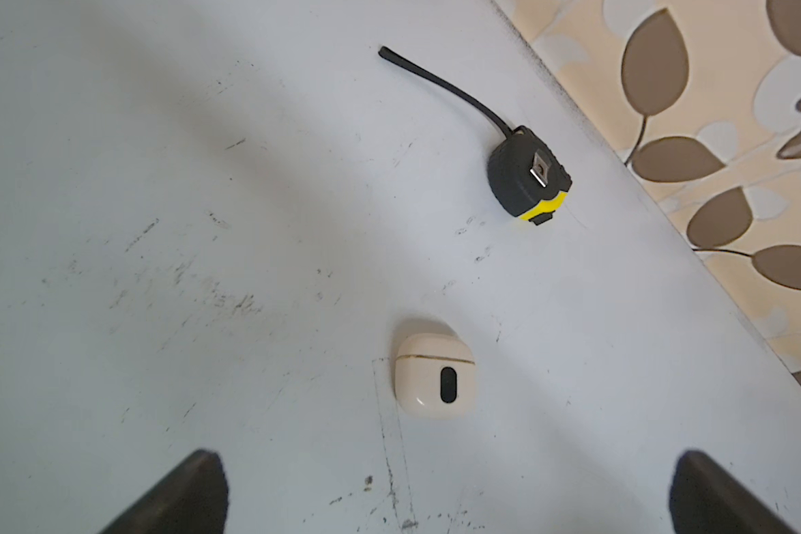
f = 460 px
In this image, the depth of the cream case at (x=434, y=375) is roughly 10.5 in.
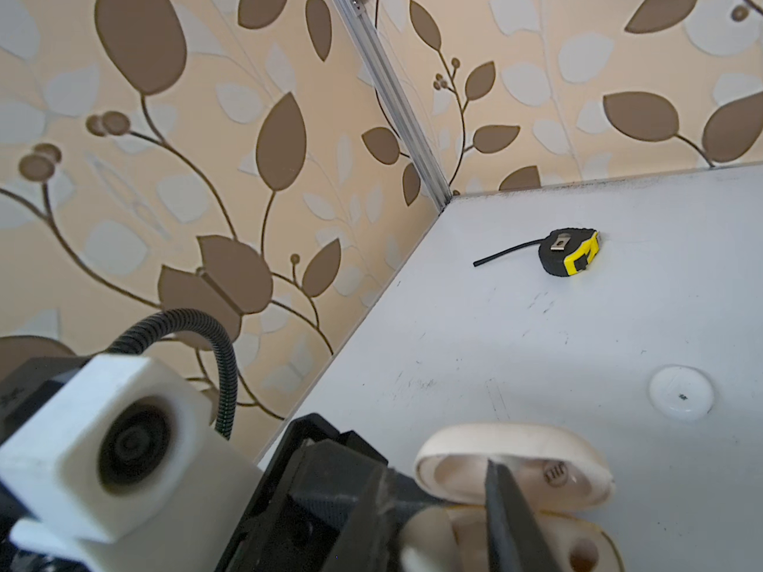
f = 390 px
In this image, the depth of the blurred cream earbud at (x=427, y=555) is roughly 3.8 in.
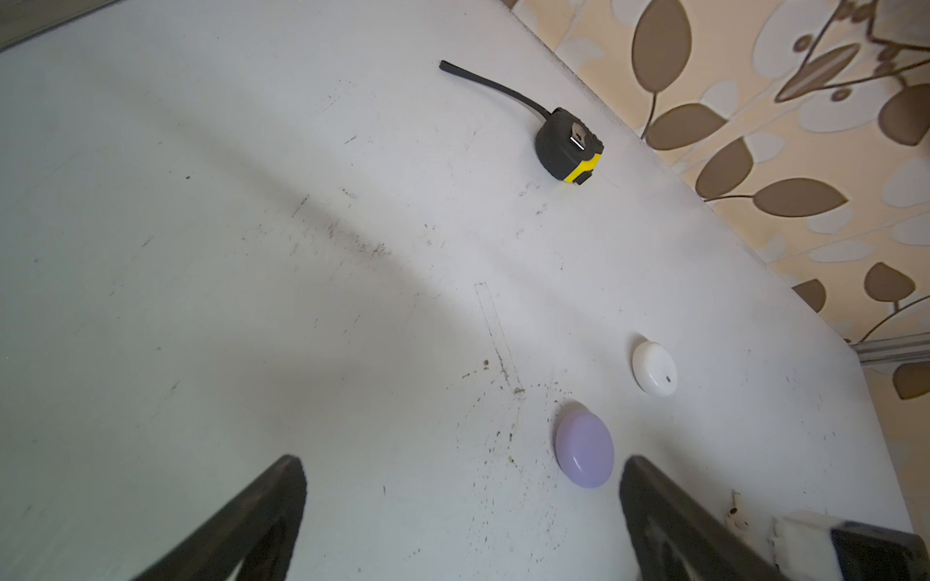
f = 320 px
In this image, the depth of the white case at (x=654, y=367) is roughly 12.0 in.
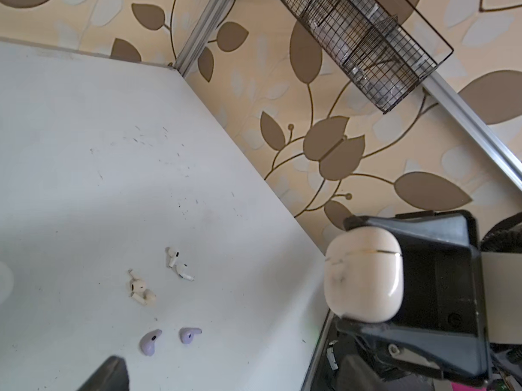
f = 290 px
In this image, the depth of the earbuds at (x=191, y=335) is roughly 14.3 in.
